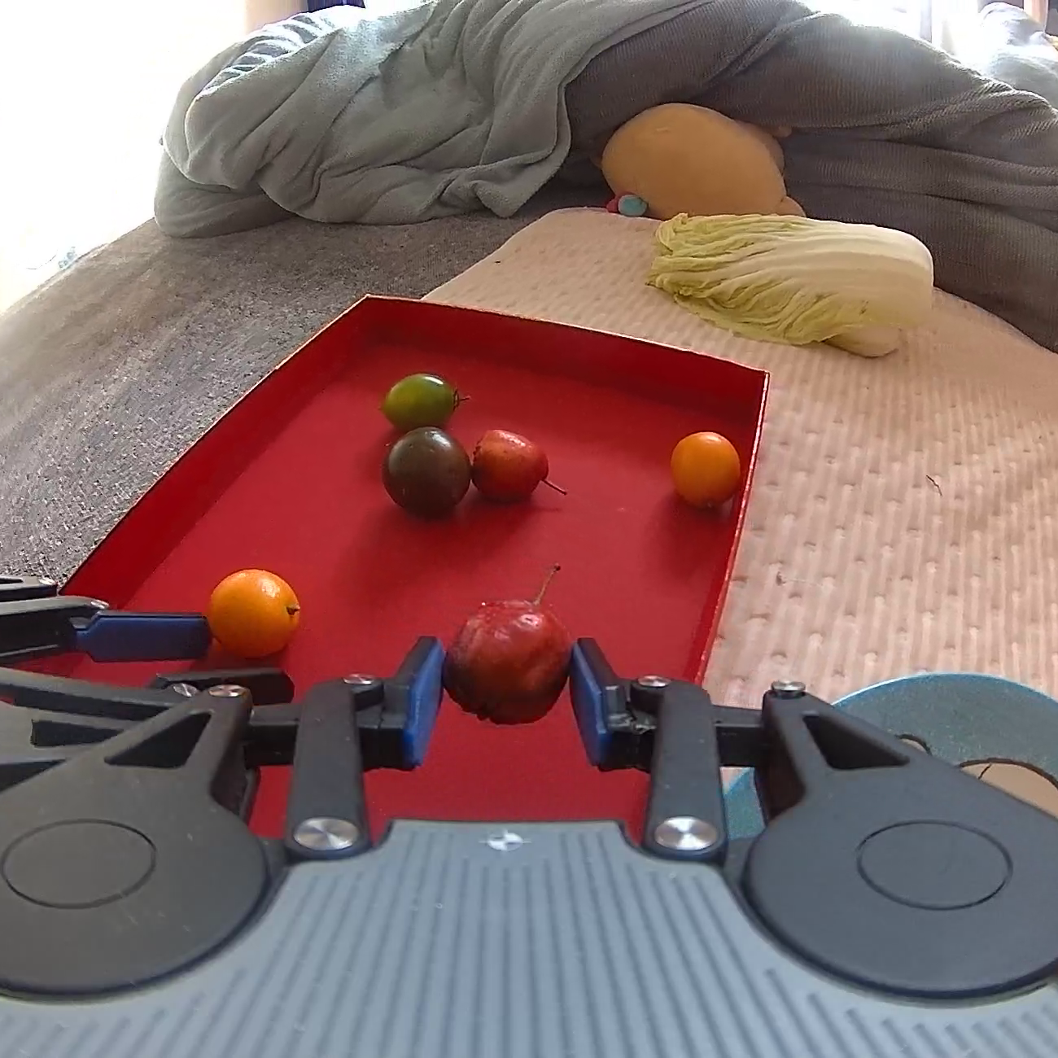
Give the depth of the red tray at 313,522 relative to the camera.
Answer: 272 millimeters.
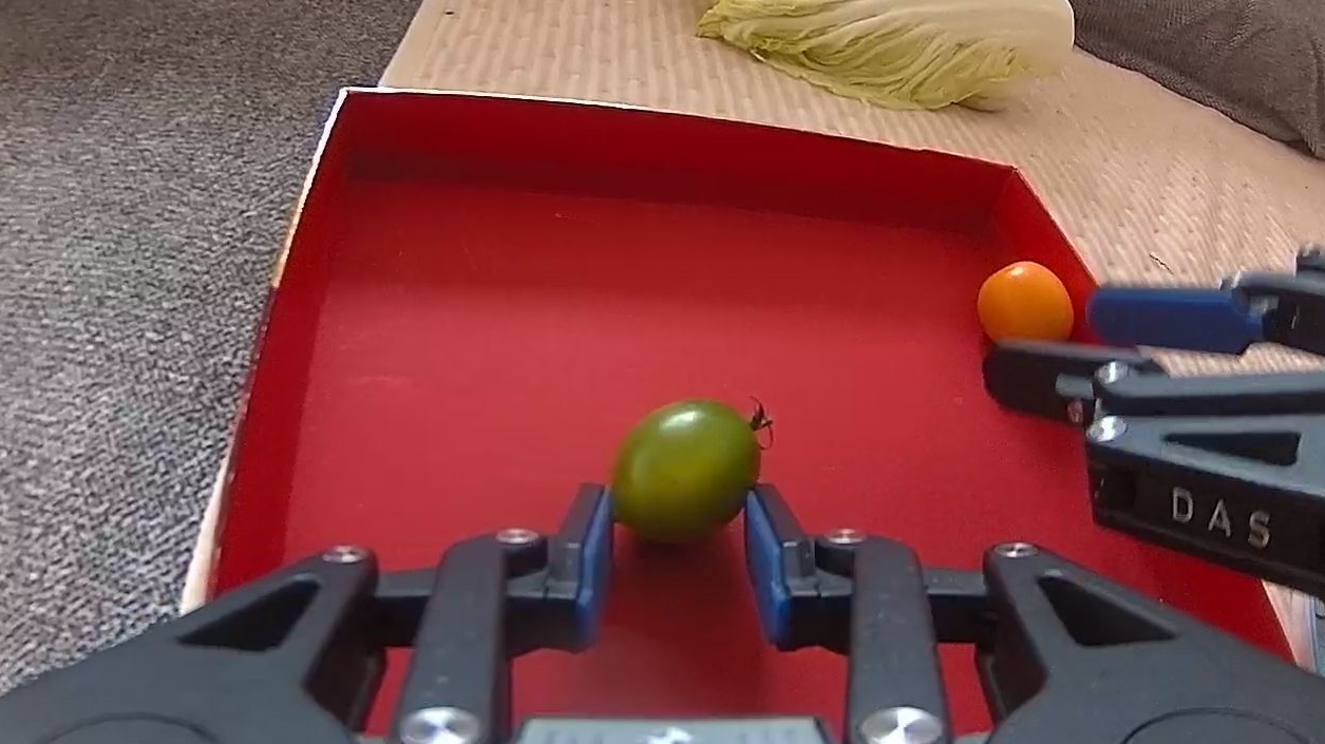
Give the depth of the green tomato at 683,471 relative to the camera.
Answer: 146 millimeters.
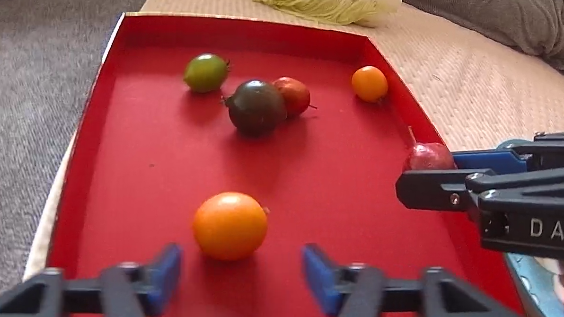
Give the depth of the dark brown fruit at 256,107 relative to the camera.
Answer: 226 millimeters.
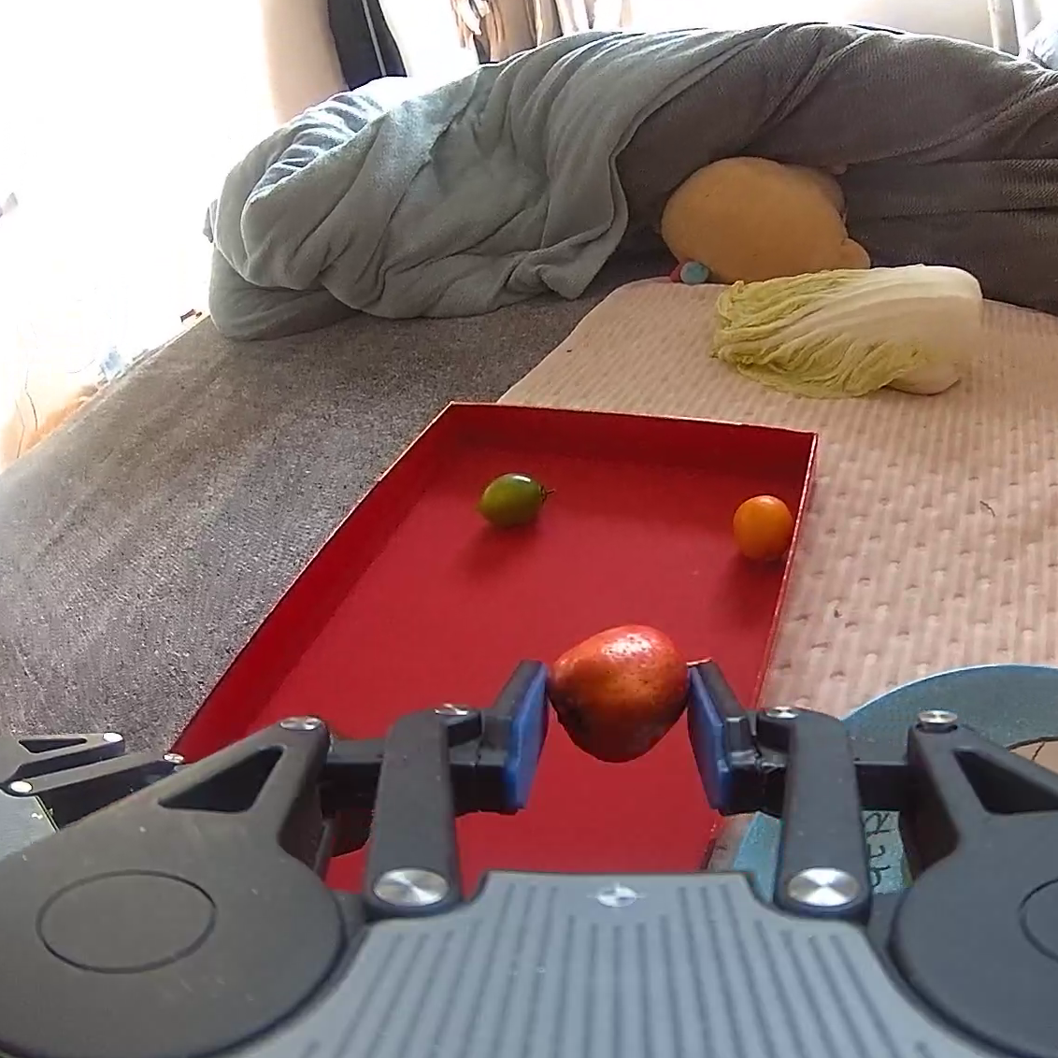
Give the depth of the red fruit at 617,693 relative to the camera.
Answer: 131 millimeters.
